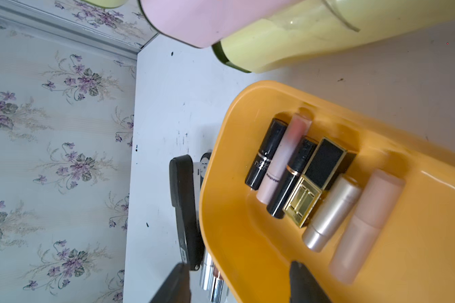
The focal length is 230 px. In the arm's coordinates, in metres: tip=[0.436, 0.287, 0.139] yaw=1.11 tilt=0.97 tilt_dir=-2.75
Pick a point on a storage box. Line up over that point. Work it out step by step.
Storage box: at (436, 261)
Going straight down, the gripper lands at: (348, 232)
Offset right in the image ≈ 0.046 m
Offset up in the image ≈ -0.012 m
Image right, in the arm's axes = (cos(yaw), sin(yaw)) = (cos(1.11), sin(1.11)) = (0.445, 0.896)
Image up, in the arm's axes = (-sin(yaw), cos(yaw)) = (-0.896, 0.445)
Move = offset right × image right + offset up × image up = 0.046 × (0.445, 0.896) + (-0.012) × (-0.896, 0.445) = (0.031, 0.036) m
New position = tip + move = (0.436, 0.287) + (0.031, 0.036) = (0.467, 0.323) m
Length of the move = √(0.031² + 0.036²) = 0.048 m
Lined up to begin with (within 0.02 m)? 0.048 ≥ 0.02, so no
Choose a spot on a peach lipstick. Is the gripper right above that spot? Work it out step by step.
Peach lipstick: at (365, 225)
Going straight down, the gripper lands at: (348, 232)
Offset right in the image ≈ 0.011 m
Offset up in the image ≈ 0.007 m
Image right, in the arm's axes = (cos(yaw), sin(yaw)) = (cos(1.11), sin(1.11)) = (0.445, 0.896)
Image up, in the arm's axes = (-sin(yaw), cos(yaw)) = (-0.896, 0.445)
Move = offset right × image right + offset up × image up = 0.011 × (0.445, 0.896) + 0.007 × (-0.896, 0.445) = (-0.001, 0.013) m
New position = tip + move = (0.436, 0.287) + (-0.001, 0.013) = (0.435, 0.300) m
Length of the move = √((-0.001)² + 0.013²) = 0.013 m
Lined up (within 0.02 m)? 0.013 < 0.02, so yes
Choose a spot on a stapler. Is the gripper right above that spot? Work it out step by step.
Stapler: at (184, 198)
Going straight down, the gripper lands at: (348, 232)
Offset right in the image ≈ -0.202 m
Offset up in the image ≈ 0.008 m
Image right, in the arm's axes = (cos(yaw), sin(yaw)) = (cos(1.11), sin(1.11)) = (0.445, 0.896)
Image up, in the arm's axes = (-sin(yaw), cos(yaw)) = (-0.896, 0.445)
Move = offset right × image right + offset up × image up = -0.202 × (0.445, 0.896) + 0.008 × (-0.896, 0.445) = (-0.097, -0.177) m
New position = tip + move = (0.436, 0.287) + (-0.097, -0.177) = (0.339, 0.110) m
Length of the move = √((-0.097)² + (-0.177)²) = 0.202 m
Lined up (within 0.02 m)? 0.202 ≥ 0.02, so no
